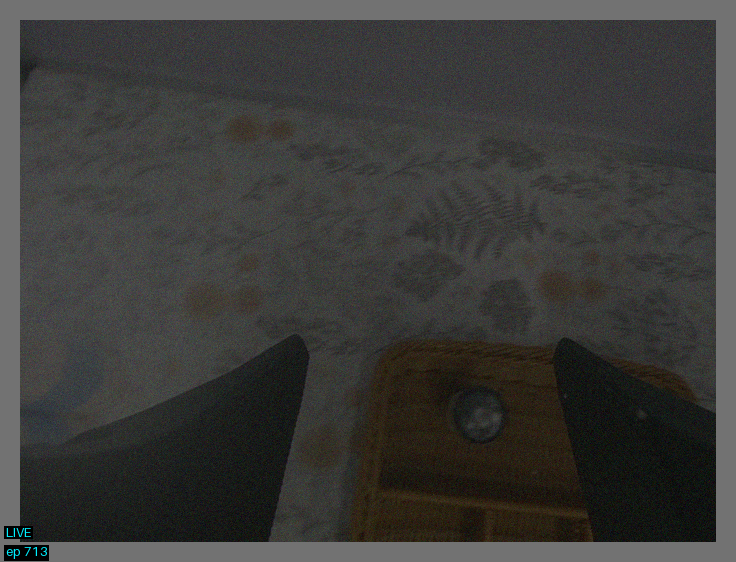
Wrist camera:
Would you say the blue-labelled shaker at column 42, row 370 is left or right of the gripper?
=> Left.
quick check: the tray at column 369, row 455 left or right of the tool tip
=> Left.
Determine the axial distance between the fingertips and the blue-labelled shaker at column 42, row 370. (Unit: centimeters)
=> 7.9 cm.
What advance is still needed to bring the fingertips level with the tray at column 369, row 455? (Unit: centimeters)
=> 5.2 cm.
